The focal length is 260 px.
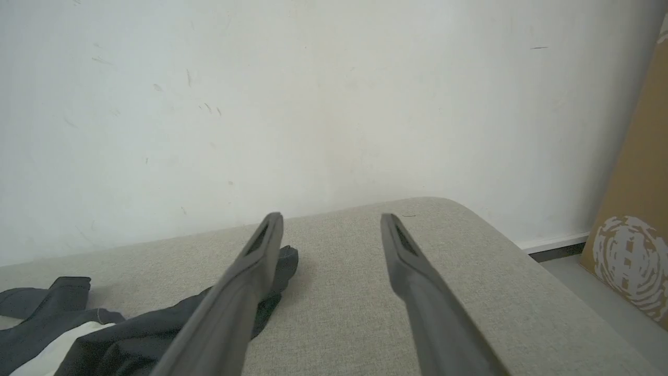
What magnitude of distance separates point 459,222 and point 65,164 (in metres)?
0.759

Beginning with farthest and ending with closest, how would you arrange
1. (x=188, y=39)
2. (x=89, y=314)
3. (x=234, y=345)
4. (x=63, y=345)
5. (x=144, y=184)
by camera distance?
(x=144, y=184) → (x=188, y=39) → (x=89, y=314) → (x=63, y=345) → (x=234, y=345)

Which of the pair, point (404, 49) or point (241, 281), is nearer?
point (241, 281)

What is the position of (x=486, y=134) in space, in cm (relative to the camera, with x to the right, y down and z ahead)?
(33.2, -11.1, 54.4)

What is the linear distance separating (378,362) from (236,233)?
1.030 feet

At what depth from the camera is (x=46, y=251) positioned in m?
0.602

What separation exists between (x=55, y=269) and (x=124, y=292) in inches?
8.81

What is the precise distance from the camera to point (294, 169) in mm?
557

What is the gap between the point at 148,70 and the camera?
0.444m

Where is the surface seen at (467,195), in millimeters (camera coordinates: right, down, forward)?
(323, 19, 607)

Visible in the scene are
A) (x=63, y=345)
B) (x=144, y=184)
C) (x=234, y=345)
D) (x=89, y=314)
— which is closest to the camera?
(x=234, y=345)

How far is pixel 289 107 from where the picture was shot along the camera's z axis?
1.612 ft

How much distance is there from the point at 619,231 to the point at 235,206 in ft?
2.903

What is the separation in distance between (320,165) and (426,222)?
254mm

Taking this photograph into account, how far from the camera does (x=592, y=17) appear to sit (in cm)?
44.7

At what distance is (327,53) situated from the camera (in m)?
0.450

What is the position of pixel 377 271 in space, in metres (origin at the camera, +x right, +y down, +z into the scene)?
(0.054, 0.101, 0.307)

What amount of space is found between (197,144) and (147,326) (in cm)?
38.0

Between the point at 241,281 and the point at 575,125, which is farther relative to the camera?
the point at 575,125

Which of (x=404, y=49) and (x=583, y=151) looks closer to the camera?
(x=404, y=49)

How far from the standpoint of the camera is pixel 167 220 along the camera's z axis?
23.16 inches

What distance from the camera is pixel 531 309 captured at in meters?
0.243

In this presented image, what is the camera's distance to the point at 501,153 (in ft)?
1.853
